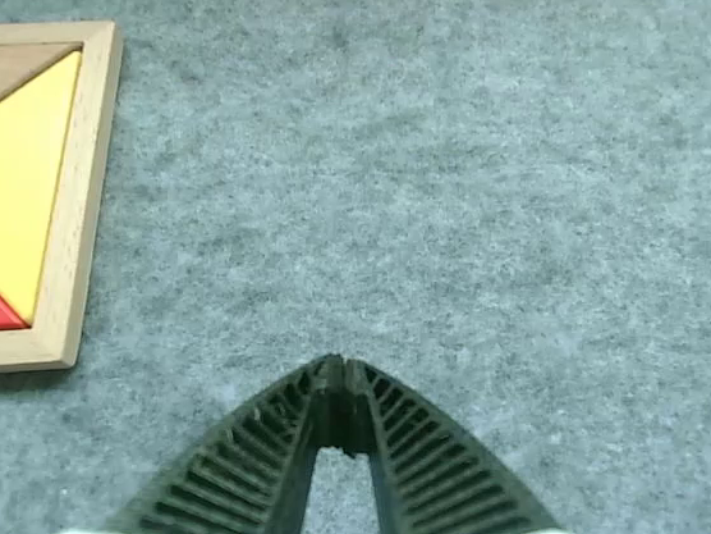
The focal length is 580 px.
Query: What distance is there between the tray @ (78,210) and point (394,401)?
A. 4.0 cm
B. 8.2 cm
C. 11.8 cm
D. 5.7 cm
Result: C
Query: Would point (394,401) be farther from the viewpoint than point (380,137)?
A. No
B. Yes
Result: A
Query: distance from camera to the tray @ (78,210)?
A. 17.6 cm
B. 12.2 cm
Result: A
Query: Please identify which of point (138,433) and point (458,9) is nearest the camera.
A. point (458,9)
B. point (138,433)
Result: B
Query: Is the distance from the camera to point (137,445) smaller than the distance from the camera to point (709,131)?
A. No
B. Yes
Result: B
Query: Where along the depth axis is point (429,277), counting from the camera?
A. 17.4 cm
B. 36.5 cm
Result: A
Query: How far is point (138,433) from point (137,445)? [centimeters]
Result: 0.3 cm
